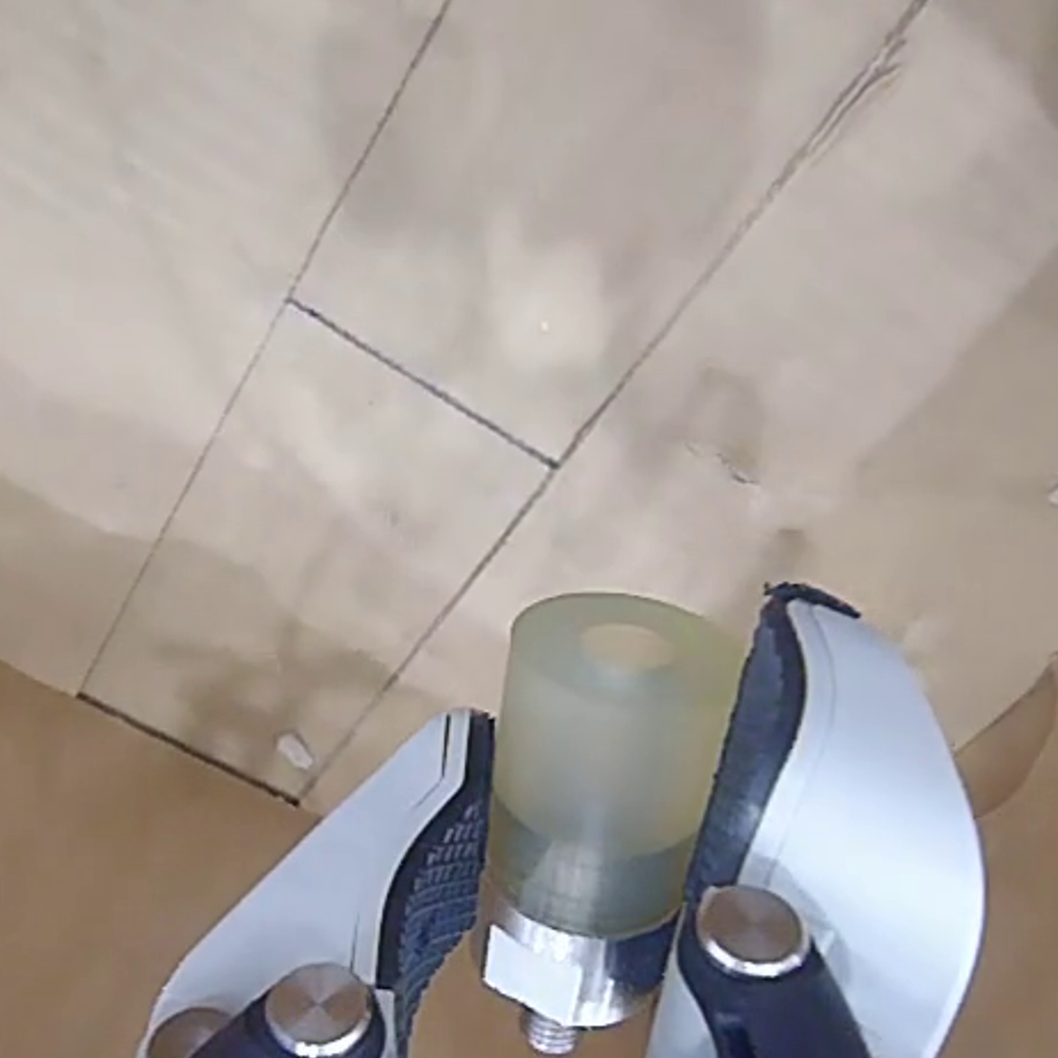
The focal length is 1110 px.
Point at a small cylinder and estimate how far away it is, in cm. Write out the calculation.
Location: (589, 729)
Edge pixels: (563, 1037), (635, 596)
Apparent size = sqrt((635 - 563)^2 + (1037 - 596)^2) = 447 px
True size ≈ 4.6 cm
Distance from the camera = focal length * true size / apparent size = 1110 * 4.6 / 447 = 11.4 cm
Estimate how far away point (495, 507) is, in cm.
22.9
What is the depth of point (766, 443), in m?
0.22
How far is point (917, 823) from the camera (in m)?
0.08
